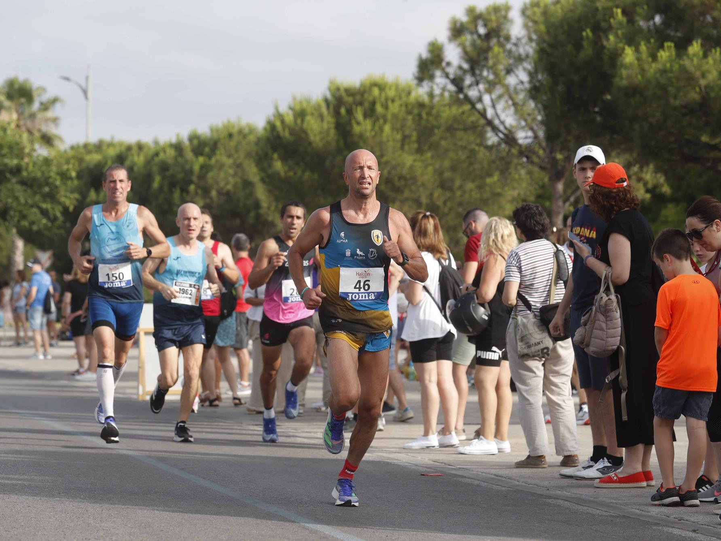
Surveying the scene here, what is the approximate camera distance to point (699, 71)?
40714 millimetres

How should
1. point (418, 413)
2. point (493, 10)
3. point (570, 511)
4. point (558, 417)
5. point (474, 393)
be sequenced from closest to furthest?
1. point (570, 511)
2. point (558, 417)
3. point (418, 413)
4. point (474, 393)
5. point (493, 10)

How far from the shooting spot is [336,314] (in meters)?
12.5

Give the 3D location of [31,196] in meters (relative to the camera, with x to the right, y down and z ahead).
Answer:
(-11.72, -2.63, 70.52)

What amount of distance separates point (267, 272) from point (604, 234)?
512cm

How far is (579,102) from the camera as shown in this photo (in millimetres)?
50428

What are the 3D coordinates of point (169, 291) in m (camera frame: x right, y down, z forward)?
(-1.74, 0.19, 18.02)

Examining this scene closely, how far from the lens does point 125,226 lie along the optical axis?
1818 centimetres

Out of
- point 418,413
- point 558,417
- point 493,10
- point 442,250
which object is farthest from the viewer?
point 493,10

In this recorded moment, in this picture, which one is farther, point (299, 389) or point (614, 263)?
point (299, 389)

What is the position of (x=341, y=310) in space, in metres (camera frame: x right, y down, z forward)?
(-0.12, 0.25, 12.51)

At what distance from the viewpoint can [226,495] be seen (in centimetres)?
1320

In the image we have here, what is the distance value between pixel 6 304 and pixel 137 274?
57.6 m

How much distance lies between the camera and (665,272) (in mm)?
12820

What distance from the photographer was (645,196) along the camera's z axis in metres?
70.2

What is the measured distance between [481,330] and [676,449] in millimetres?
2288

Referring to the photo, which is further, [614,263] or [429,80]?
[429,80]

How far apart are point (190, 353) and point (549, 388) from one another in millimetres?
3747

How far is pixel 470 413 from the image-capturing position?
24.5m

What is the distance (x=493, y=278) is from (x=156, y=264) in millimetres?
3365

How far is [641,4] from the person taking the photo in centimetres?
4812

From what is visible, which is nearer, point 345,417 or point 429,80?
point 345,417

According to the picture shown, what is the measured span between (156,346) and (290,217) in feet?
5.82
